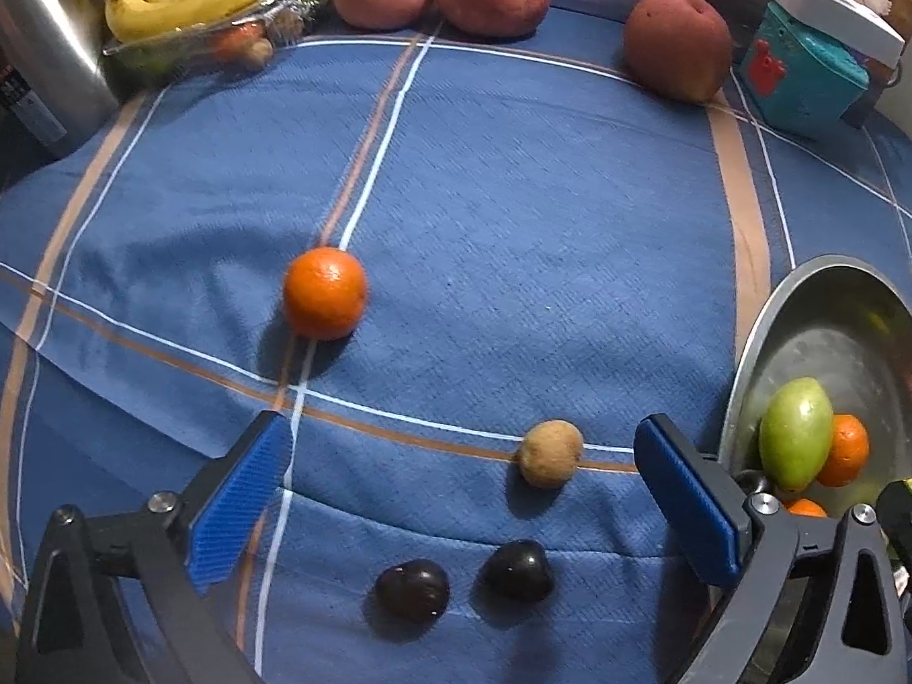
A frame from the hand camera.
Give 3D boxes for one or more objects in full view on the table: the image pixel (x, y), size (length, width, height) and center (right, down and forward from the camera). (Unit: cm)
1. dark plum: [416, 590], [2.6, 2.5, 1.7], [-1.7, 9.3, 13.6] cm
2. dark plum: [519, 570], [2.4, 2.3, 1.8], [2.2, 8.6, 13.7] cm

